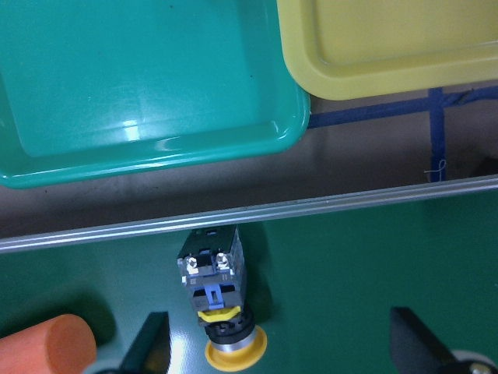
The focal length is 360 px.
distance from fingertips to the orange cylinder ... 0.16 m
